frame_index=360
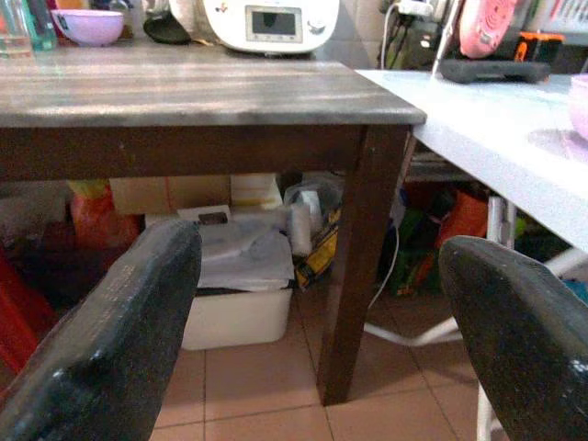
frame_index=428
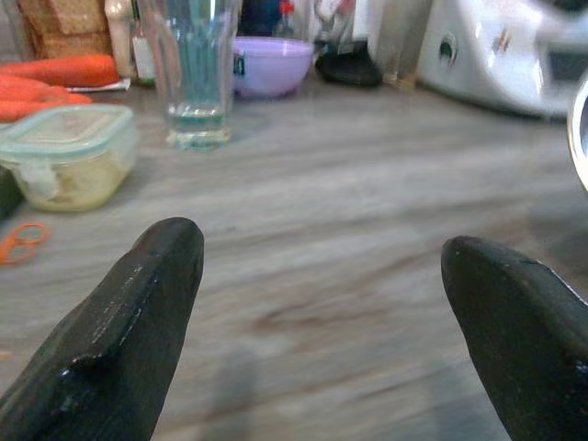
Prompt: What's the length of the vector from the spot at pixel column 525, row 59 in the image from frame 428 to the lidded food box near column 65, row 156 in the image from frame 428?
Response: Roughly 48.8 cm

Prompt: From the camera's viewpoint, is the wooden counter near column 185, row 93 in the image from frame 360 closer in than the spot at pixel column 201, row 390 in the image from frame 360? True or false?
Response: True

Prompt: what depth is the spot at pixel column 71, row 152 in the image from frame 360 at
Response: Roughly 44.0 cm

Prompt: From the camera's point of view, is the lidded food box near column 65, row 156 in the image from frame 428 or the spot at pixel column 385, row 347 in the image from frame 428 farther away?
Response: The lidded food box near column 65, row 156 in the image from frame 428

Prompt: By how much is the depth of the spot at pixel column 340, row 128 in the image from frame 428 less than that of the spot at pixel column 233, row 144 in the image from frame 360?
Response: 7.3 cm

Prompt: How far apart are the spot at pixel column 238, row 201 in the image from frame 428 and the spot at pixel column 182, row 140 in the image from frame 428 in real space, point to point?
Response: Roughly 11.5 cm

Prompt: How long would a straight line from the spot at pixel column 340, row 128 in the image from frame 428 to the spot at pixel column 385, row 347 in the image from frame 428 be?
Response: Roughly 28.1 cm

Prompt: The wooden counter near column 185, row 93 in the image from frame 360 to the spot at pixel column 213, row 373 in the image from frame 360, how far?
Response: Roughly 72.0 cm

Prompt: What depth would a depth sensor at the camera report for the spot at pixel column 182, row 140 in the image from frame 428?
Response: Roughly 32.4 cm

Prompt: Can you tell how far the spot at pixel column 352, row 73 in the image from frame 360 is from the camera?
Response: Roughly 67.4 cm

